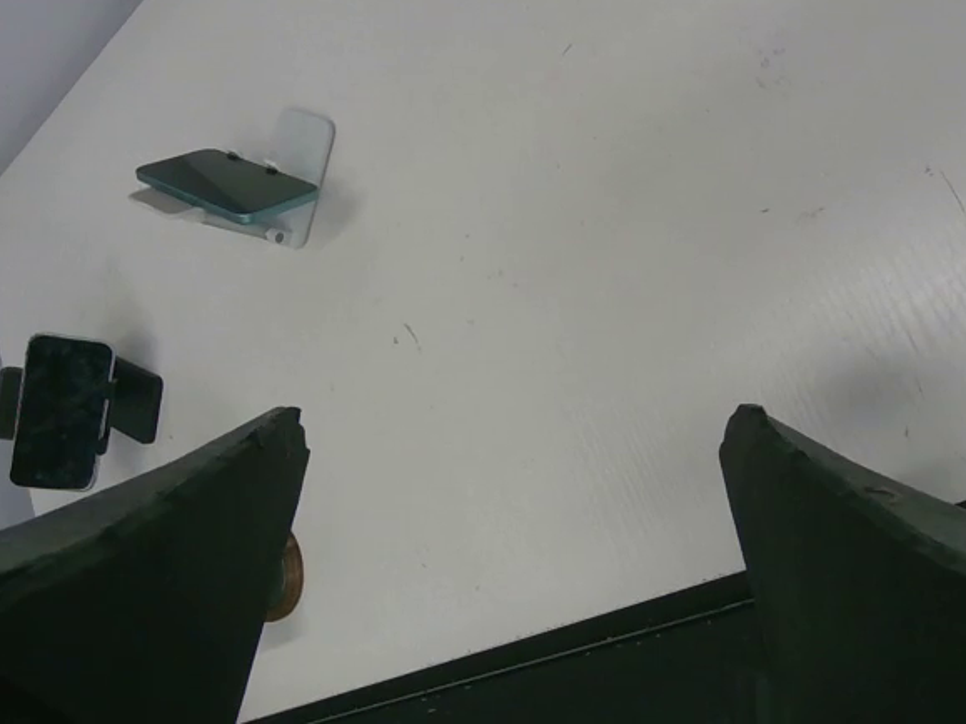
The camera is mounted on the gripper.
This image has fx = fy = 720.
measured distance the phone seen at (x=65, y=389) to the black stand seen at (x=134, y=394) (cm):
7
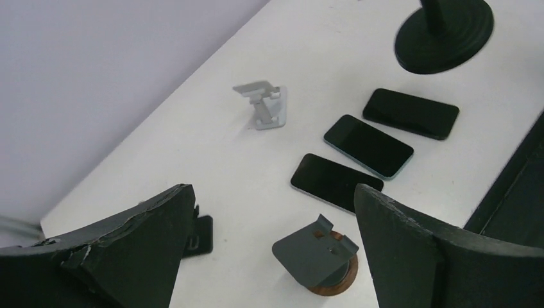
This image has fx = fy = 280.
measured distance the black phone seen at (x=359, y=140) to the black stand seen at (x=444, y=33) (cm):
20
